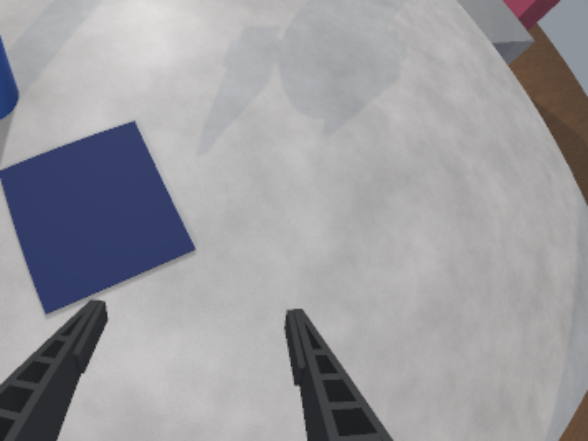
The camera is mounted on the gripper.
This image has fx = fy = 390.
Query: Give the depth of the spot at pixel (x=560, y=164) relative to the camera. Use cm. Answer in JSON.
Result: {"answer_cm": 40.1}
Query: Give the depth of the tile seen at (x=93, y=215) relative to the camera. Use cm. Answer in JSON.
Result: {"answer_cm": 18.0}
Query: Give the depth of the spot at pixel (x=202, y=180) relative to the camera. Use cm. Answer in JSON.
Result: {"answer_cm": 21.3}
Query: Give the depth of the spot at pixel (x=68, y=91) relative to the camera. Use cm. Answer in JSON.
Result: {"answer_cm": 19.8}
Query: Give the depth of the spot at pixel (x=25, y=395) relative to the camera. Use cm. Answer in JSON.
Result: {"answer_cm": 7.2}
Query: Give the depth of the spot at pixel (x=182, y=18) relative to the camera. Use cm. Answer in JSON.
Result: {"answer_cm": 25.0}
